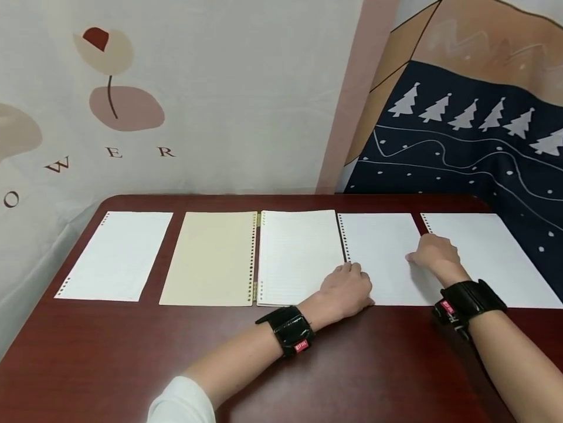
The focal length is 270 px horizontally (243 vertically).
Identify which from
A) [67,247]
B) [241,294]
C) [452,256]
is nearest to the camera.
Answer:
[452,256]

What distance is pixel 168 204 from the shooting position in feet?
2.312

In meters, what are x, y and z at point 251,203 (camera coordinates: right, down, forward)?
(-0.081, -0.023, 0.725)

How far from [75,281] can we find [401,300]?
0.661 meters

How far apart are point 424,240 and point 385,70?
345 mm

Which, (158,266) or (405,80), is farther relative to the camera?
(158,266)

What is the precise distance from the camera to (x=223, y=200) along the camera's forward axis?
723 mm

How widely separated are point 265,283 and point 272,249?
89 millimetres

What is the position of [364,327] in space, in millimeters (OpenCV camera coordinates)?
(150, 233, 507)

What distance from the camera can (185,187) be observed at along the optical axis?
28.39 inches

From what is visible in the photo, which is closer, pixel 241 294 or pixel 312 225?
pixel 241 294

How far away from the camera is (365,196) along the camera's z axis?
754 millimetres

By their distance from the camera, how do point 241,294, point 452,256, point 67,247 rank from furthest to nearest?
point 67,247 > point 241,294 > point 452,256

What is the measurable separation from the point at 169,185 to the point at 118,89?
0.929 ft

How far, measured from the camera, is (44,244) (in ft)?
1.882

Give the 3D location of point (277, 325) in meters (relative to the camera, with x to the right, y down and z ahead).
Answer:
(-0.005, 0.184, 0.398)

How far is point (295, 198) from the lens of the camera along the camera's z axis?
0.743 m

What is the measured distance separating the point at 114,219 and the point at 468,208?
0.905 metres

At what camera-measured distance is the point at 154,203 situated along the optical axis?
2.317ft

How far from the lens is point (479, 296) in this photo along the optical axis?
405 millimetres

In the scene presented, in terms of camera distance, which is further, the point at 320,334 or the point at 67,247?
the point at 67,247

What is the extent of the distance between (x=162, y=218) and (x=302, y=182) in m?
0.366

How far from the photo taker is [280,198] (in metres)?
0.739
